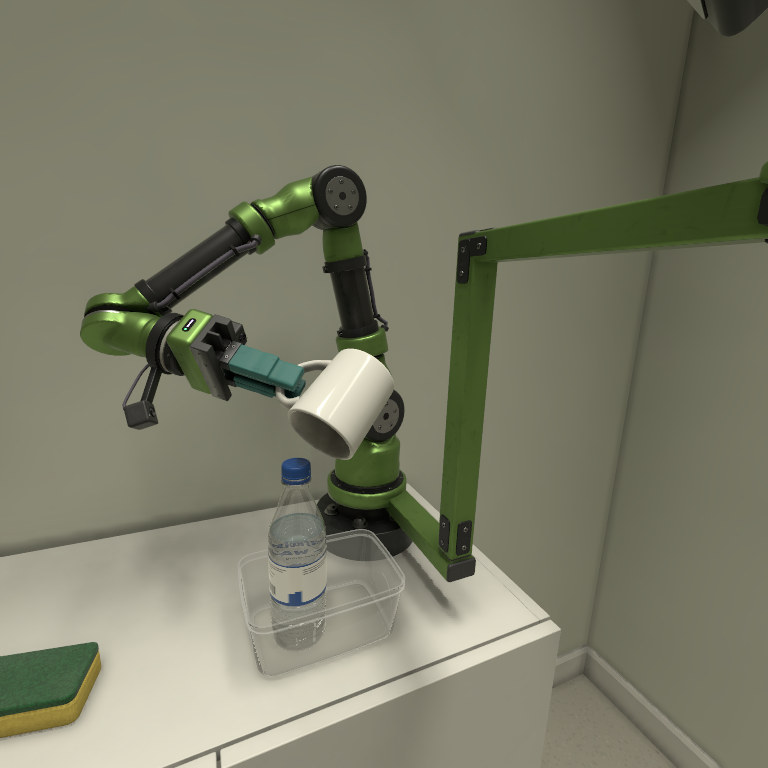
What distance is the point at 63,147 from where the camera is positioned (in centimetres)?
55.5

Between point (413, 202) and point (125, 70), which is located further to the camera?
point (413, 202)

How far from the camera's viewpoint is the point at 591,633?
52.08 inches

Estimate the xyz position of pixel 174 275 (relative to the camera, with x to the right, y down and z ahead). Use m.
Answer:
(-0.242, -0.125, 0.475)

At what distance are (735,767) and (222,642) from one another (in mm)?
1283

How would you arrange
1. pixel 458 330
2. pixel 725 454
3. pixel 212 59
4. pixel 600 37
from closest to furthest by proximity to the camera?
pixel 458 330 → pixel 212 59 → pixel 600 37 → pixel 725 454

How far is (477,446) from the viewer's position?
0.467 m

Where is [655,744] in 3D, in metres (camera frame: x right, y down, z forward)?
(0.748, 0.994, 1.135)

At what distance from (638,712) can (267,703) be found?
1.297 m

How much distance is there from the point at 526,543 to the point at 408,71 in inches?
43.65

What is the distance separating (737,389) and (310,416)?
987 mm

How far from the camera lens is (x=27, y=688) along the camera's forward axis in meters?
0.383

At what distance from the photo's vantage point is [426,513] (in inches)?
23.58

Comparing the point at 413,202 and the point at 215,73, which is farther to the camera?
the point at 413,202

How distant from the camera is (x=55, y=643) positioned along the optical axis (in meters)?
0.469

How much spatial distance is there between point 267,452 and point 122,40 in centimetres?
64.1

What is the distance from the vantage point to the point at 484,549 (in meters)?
1.053

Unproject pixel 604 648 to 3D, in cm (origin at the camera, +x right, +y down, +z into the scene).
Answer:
(68.7, 82.4, 128.2)

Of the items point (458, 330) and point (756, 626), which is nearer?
point (458, 330)

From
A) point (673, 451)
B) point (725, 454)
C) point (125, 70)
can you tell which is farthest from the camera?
point (673, 451)

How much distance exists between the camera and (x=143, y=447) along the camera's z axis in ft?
2.214

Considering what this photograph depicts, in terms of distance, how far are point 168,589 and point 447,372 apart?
2.037 ft

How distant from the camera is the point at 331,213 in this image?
52.5cm
